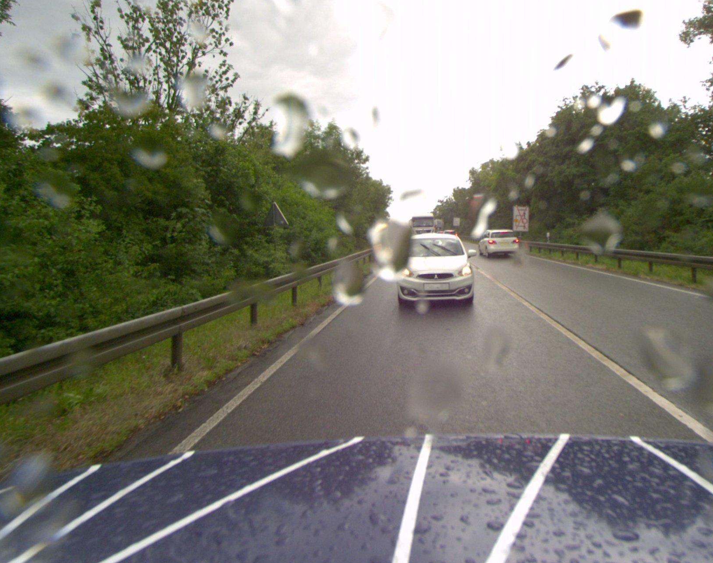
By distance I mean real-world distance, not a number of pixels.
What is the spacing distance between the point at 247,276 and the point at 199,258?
1325 mm

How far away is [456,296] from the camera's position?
8.67 m

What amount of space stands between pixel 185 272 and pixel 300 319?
3634 millimetres

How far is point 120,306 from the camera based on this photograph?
672cm

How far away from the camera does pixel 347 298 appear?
10.7 metres

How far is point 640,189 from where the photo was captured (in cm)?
1675

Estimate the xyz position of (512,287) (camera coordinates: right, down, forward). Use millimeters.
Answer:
(4487, 195, 10835)

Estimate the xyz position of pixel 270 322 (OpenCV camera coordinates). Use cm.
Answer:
(-149, 72, 805)

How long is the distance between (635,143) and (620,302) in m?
17.1

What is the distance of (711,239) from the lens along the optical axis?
403 inches

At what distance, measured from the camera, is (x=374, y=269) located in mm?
17422

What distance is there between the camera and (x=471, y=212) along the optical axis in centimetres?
6615

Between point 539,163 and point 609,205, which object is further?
point 539,163

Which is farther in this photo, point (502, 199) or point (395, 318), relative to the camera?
point (502, 199)

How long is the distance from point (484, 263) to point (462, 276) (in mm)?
10621

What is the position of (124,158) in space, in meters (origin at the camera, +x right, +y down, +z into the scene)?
(-4.77, -2.66, 9.32)

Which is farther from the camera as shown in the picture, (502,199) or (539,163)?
(502,199)

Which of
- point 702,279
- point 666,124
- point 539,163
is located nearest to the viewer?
point 702,279

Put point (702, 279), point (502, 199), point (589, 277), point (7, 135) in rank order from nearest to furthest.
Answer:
1. point (7, 135)
2. point (702, 279)
3. point (589, 277)
4. point (502, 199)

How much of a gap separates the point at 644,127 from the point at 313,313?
71.9 feet

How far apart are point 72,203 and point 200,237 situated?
8.63 feet

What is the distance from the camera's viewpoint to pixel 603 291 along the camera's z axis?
939cm

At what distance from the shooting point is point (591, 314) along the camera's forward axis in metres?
6.94
